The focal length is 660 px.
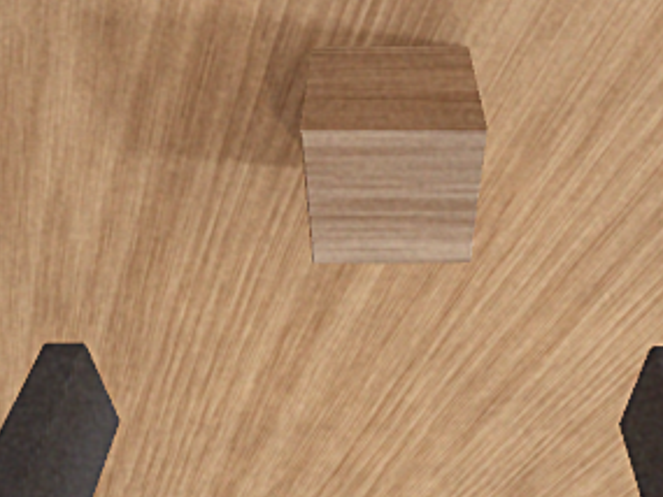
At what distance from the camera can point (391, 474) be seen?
325mm

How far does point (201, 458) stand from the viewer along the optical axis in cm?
32.0

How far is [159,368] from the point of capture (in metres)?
0.272

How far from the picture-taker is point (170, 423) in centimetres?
30.0

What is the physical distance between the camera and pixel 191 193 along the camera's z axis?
0.685 feet

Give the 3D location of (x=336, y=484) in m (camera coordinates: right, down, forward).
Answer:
(0.003, 0.116, 0.333)

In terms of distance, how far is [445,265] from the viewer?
0.225 meters

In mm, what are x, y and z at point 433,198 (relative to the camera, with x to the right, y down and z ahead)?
(24, -12, 153)

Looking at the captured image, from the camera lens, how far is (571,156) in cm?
19.1

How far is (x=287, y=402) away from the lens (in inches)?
11.24

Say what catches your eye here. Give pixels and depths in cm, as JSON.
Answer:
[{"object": "block", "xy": [391, 154], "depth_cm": 14.5}]
